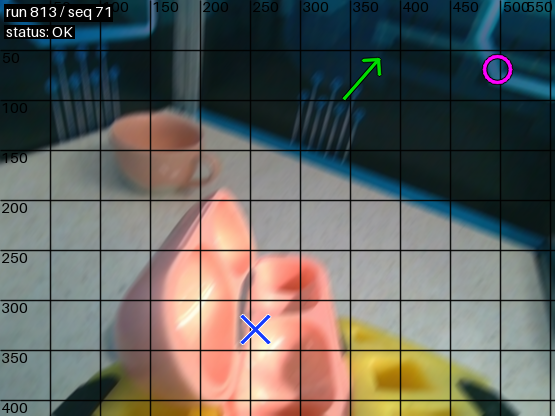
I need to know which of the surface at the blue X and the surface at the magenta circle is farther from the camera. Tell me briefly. The surface at the magenta circle is the more distant one.
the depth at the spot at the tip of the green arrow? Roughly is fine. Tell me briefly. 0.58 m from the camera.
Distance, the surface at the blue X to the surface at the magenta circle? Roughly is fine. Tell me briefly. Best guess: 0.59 m.
